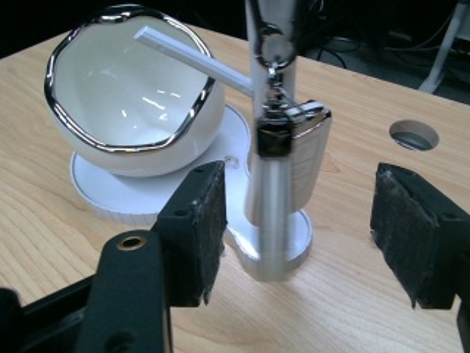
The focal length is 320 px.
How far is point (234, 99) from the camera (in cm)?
38.0
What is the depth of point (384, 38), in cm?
147.5
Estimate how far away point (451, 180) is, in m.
0.290
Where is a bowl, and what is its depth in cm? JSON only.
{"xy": [137, 106], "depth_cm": 29.8}
